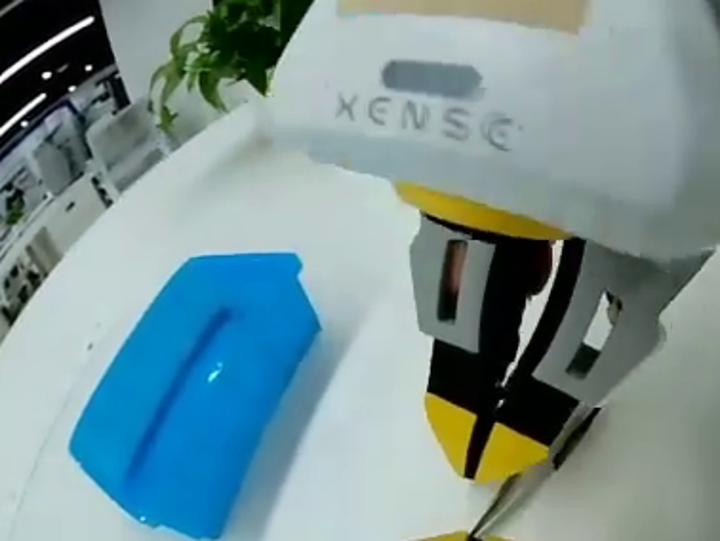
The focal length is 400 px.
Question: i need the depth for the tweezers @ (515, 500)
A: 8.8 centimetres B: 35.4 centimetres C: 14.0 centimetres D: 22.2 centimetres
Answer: C

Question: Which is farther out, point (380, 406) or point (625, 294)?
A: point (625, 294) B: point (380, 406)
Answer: B

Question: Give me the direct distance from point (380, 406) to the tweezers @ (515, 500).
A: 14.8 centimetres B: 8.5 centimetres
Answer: B

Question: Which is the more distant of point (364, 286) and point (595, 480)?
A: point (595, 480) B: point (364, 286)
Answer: B

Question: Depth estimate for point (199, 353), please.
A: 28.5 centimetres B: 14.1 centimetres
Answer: A

